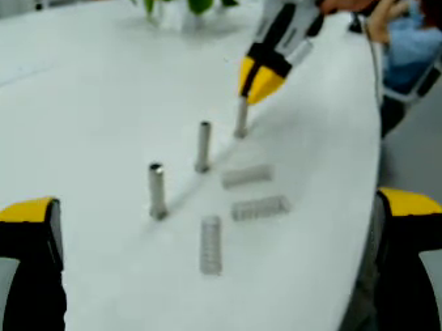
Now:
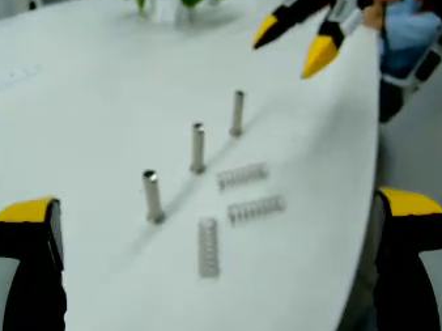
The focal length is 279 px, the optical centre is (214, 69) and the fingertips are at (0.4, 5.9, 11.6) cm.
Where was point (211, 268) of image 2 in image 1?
[213, 265]
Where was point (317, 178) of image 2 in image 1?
[320, 180]
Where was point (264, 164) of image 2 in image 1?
[268, 165]
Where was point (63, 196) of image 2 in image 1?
[63, 195]
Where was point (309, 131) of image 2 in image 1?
[313, 134]
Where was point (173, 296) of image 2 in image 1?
[174, 292]
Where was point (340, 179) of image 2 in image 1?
[343, 183]
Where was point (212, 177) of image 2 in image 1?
[216, 176]
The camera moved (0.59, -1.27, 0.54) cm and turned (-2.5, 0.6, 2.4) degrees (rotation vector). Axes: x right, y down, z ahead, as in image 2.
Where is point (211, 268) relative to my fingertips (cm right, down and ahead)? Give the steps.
Match in image 1: (213, 265)
Lens distortion: too large to triangulate
Depth by eye ~ 17.8 cm
Right of the camera ~ -0.2 cm
Down from the camera ~ 15.5 cm
From the fingertips = (right, down, depth) - fingertips = (-0.2, 15.5, 17.8) - (0.4, 5.9, 11.6) = (-0.6, 9.6, 6.2) cm
If I closed now, would that point be between the fingertips? no
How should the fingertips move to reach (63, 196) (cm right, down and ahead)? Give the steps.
Match in image 1: (63, 195)
Lens distortion: too large to triangulate
Depth by eye ~ 22.5 cm
Right of the camera ~ -14.9 cm
Down from the camera ~ 12.5 cm
From the fingertips = (right, down, depth) - fingertips = (-14.9, 12.5, 22.5) - (0.4, 5.9, 11.6) = (-15.3, 6.6, 10.9) cm
If I closed now, would that point be between the fingertips? no
